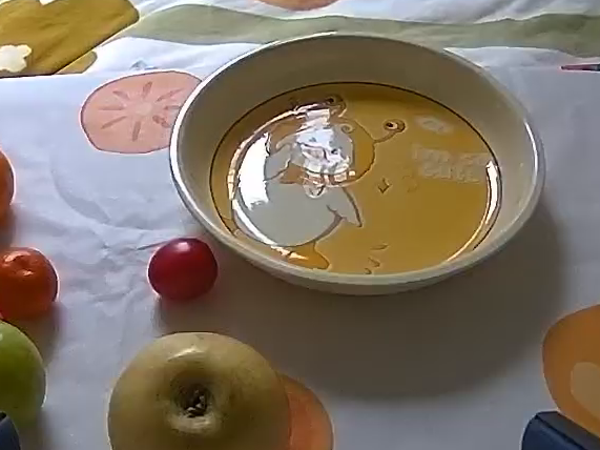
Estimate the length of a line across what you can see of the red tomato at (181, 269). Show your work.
Actual size ≈ 3.4 cm
Edges: (148, 269), (216, 269)
Apparent size = 216 - 148 = 68 px
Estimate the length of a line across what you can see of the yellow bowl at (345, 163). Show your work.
Actual size ≈ 19.8 cm
Edges: (170, 145), (542, 184)
Apparent size = √((542 - 170)² + (184 - 145)²) = 374 px
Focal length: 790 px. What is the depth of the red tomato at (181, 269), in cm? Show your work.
Distance from the camera = focal length × actual size / apparent size = 790 × 3.4 / 68 = 39.5 cm
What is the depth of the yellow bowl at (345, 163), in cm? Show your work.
Distance from the camera = focal length × actual size / apparent size = 790 × 19.8 / 374 = 41.8 cm
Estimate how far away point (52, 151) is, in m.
0.471
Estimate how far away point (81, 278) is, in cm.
40.4
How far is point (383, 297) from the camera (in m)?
0.387
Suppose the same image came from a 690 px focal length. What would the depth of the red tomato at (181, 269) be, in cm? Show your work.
Distance from the camera = focal length × actual size / apparent size = 690 × 3.4 / 68 = 34.5 cm
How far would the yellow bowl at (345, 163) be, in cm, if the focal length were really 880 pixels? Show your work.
Distance from the camera = focal length × actual size / apparent size = 880 × 19.8 / 374 = 46.6 cm
